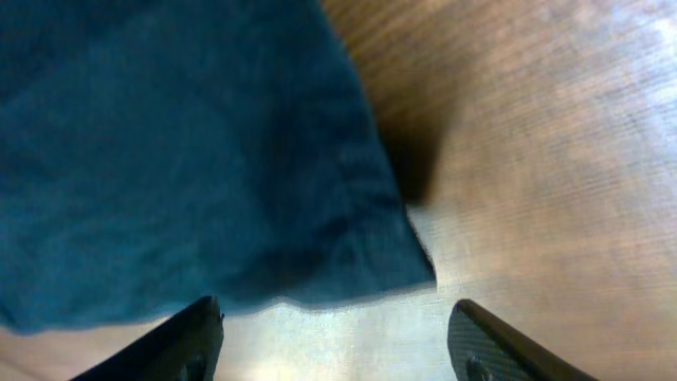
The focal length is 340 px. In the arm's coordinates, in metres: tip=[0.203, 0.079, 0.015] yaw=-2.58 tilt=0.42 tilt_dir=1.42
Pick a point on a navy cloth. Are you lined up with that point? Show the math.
Navy cloth: at (198, 183)
Where the gripper would land: (354, 252)
Error right in the picture ≈ -0.052 m
Error up in the picture ≈ 0.016 m
Picture right, in the arm's axes = (cos(yaw), sin(yaw)) = (cos(-2.58), sin(-2.58)) = (-0.846, -0.533)
Picture up, in the arm's axes = (-sin(yaw), cos(yaw)) = (0.533, -0.846)
Move = error right × picture right + error up × picture up = -0.052 × (-0.846, -0.533) + 0.016 × (0.533, -0.846) = (0.053, 0.014) m
Goal = tip + move = (0.203, 0.079) + (0.053, 0.014) = (0.256, 0.093) m
Length of the move = √(0.053² + 0.014²) = 0.055 m
Lined up (within 0.02 m)? 0.055 ≥ 0.02, so no
